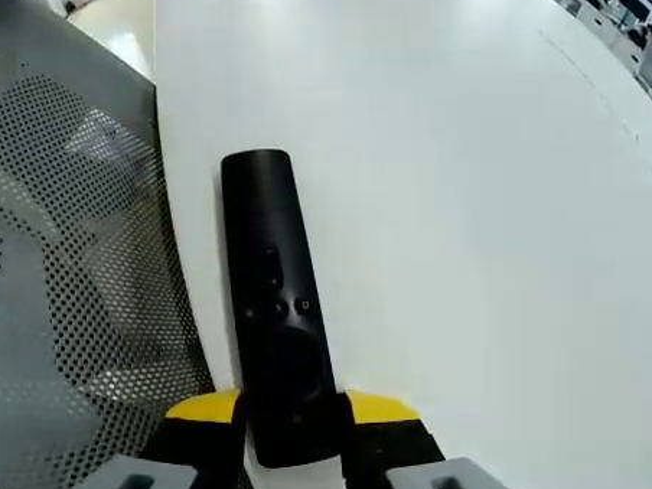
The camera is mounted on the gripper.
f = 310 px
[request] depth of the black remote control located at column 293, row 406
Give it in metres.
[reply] 0.113 m
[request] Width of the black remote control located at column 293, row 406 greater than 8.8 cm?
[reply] no
